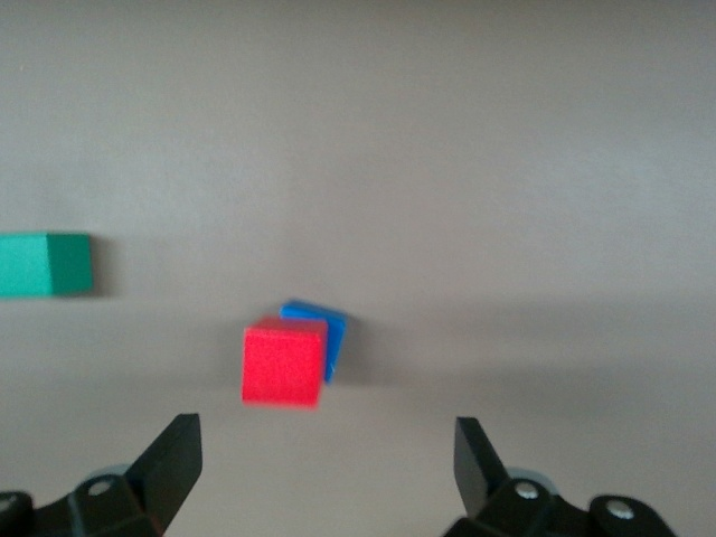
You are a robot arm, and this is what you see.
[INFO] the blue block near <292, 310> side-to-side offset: Left: 1.6 inches
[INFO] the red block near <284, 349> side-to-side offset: Left: 1.5 inches
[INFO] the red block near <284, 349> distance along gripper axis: 4.5 inches
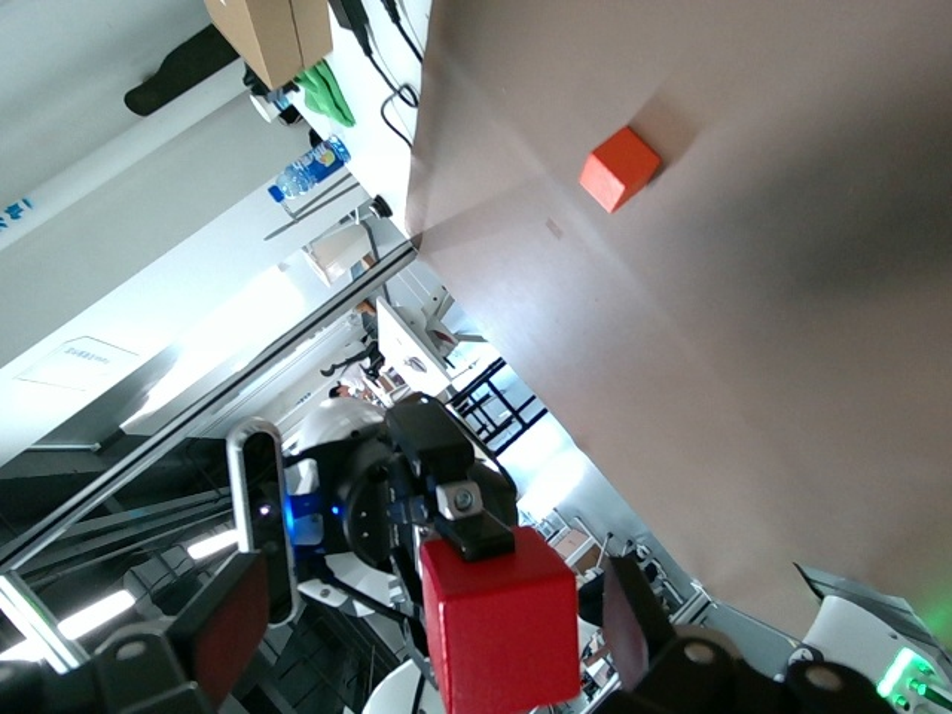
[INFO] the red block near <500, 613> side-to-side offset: Right: 0.7 inches
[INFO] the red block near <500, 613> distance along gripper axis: 0.4 inches
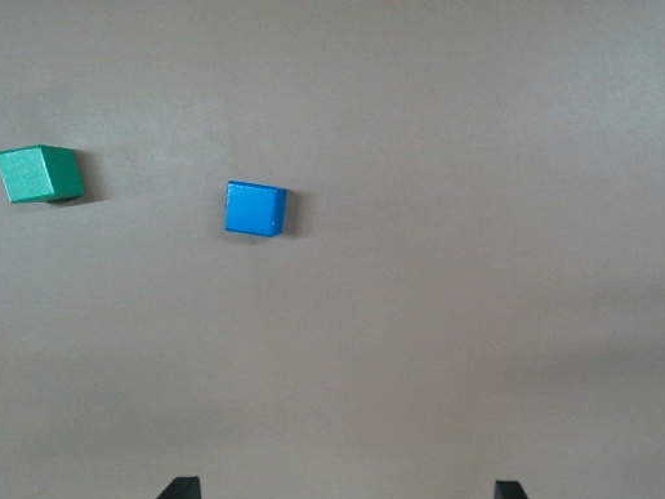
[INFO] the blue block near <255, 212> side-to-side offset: Left: 4.6 inches
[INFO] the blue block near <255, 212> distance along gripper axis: 13.8 inches
